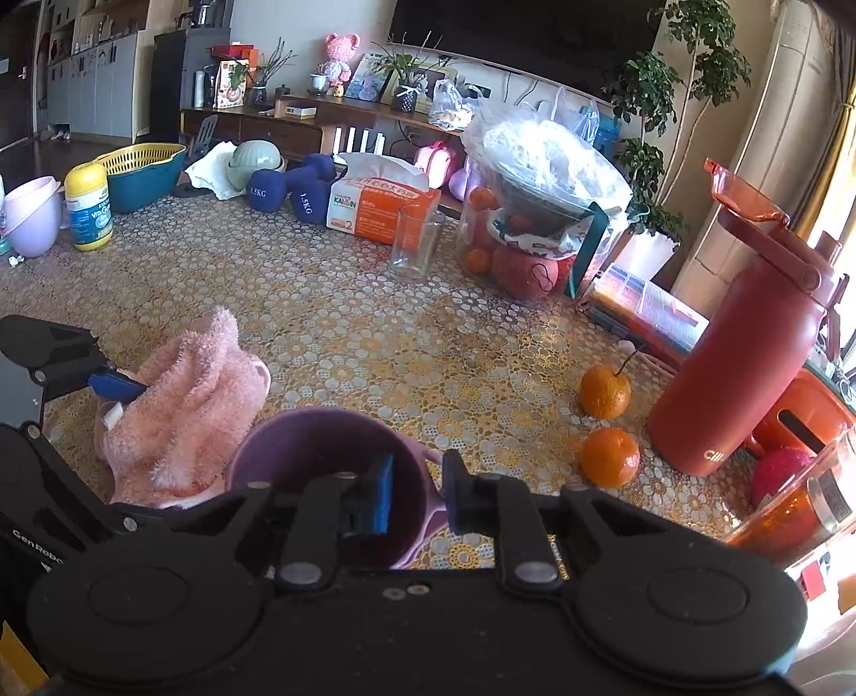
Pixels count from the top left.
The real width of the cup at pixel (417, 233) is roughly 4.7 cm.
The camera sees the cloth at pixel (167, 453) at a depth of 18.6 cm.
The cup at pixel (417, 233) is at a depth of 41.5 cm.
